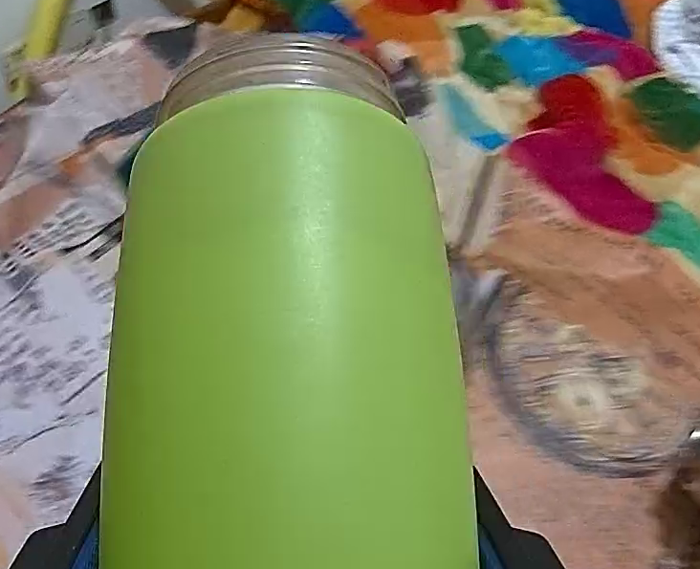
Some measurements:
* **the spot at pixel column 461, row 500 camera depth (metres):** 0.082
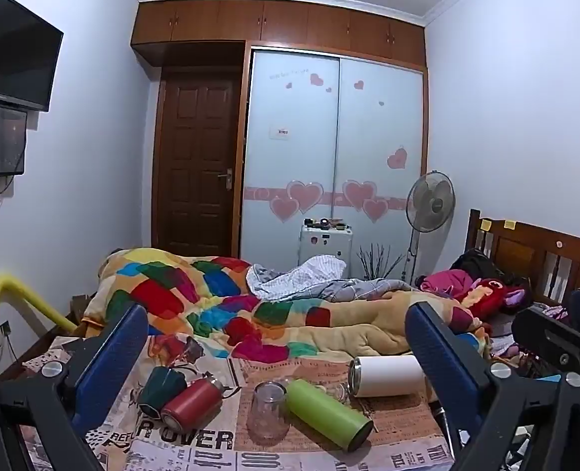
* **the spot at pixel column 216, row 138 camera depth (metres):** 2.822
